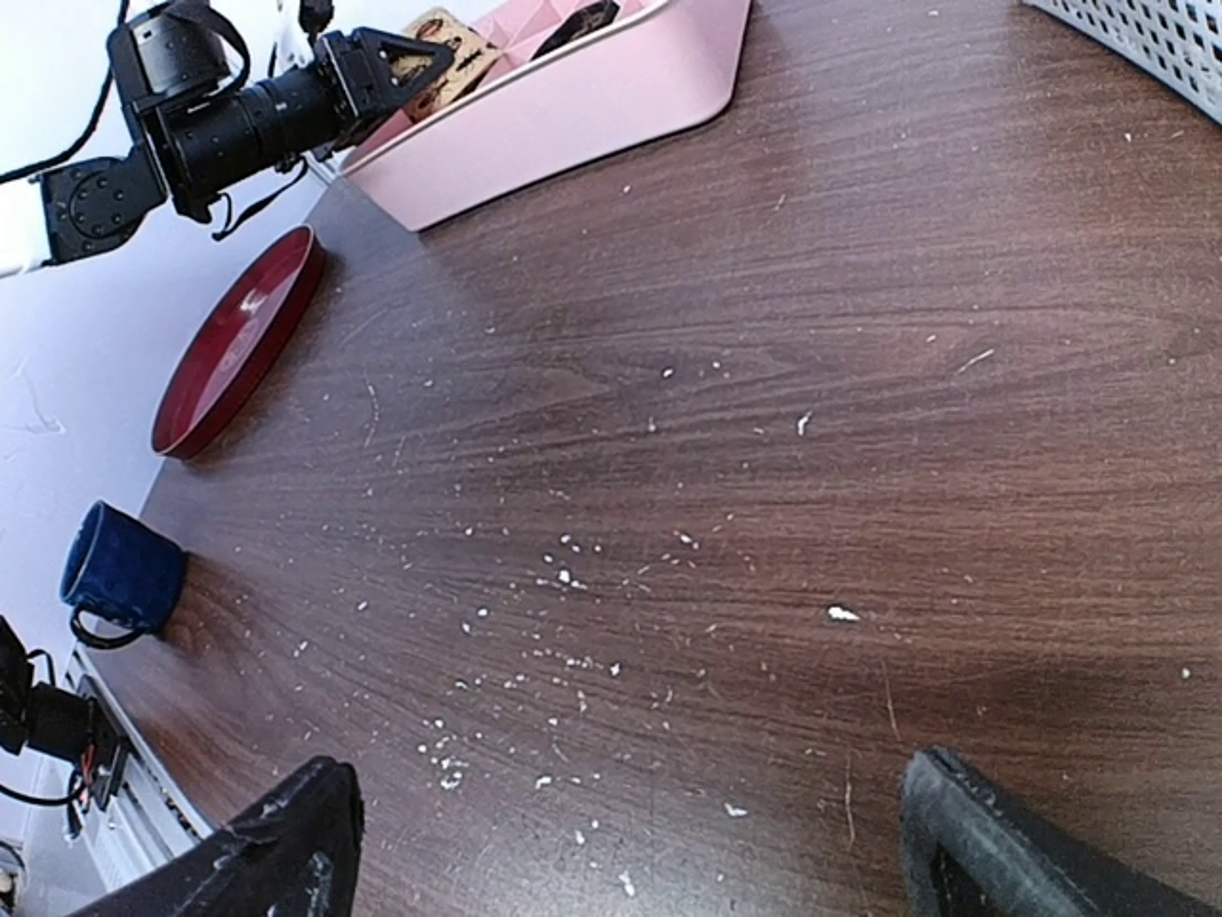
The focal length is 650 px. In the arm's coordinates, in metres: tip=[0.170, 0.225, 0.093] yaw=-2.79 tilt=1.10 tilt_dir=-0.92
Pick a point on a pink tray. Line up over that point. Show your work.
Pink tray: at (655, 75)
Spot straight below the gripper: (794, 813)
Offset right in the image ~ 0.003 m
Offset up in the image ~ 0.343 m
Image right, in the arm's axes = (cos(yaw), sin(yaw)) = (cos(-2.79), sin(-2.79)) = (-0.939, -0.344)
Image up, in the arm's axes = (-sin(yaw), cos(yaw)) = (0.344, -0.939)
Move = offset right * image right + offset up * image up = 0.003 * (-0.939, -0.344) + 0.343 * (0.344, -0.939) = (0.115, -0.323) m
New position = tip + move = (0.170, 0.225) + (0.115, -0.323) = (0.285, -0.098) m
Distance to move = sqrt(0.115**2 + (-0.323)**2) = 0.343 m
Lined up already (within 0.02 m)? 0.343 >= 0.02, so no
